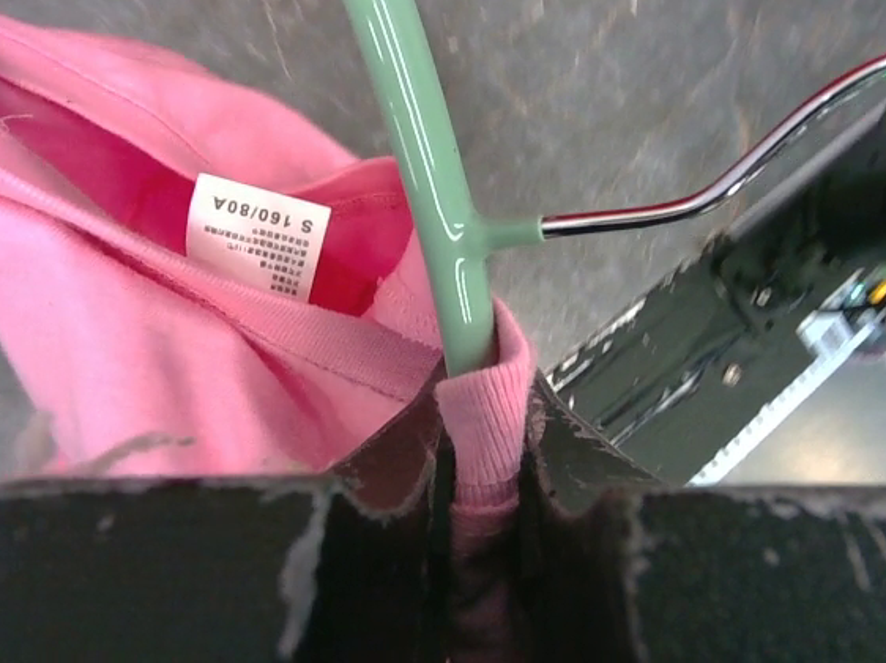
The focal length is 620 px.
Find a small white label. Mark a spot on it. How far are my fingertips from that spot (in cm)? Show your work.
Where the fingertips would meet: at (487, 363), depth ≈ 14.9 cm
Small white label: at (257, 237), depth ≈ 18.7 cm
Forward = object depth - fingertip depth = 18.7 - 14.9 = 3.8 cm
Right of the fingertips ≈ -7.0 cm
Down from the fingertips ≈ -3.4 cm
Straight-line distance = √(forward² + right² + down²) = √(3.8² + (-7.0)² + (-3.4)²) = 8.7 cm
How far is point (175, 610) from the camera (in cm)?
3.0
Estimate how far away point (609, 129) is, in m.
0.381
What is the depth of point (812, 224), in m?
0.405
